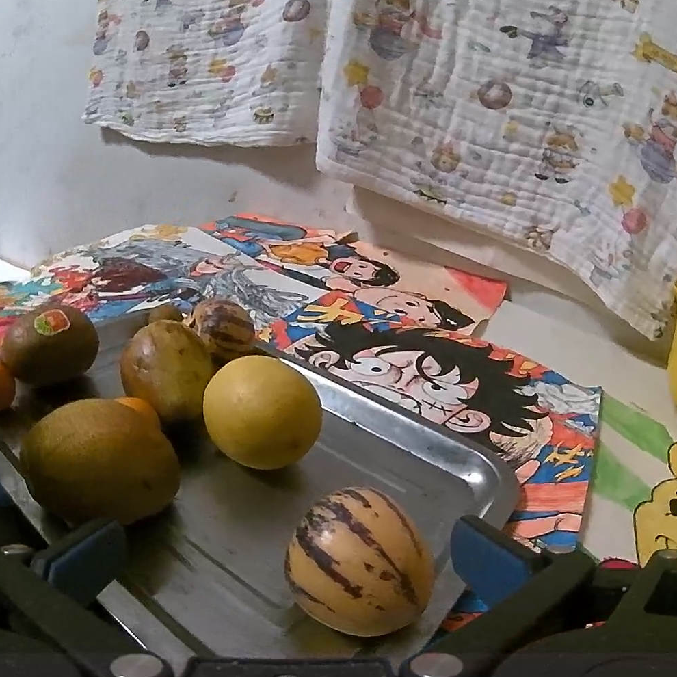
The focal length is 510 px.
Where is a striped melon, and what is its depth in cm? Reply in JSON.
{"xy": [359, 565], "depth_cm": 15.3}
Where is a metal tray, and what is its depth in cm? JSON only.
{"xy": [200, 587], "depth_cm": 19.6}
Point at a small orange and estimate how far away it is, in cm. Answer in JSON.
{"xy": [2, 383], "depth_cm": 26.5}
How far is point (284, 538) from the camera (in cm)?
22.3
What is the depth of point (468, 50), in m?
0.419
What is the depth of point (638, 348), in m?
0.455
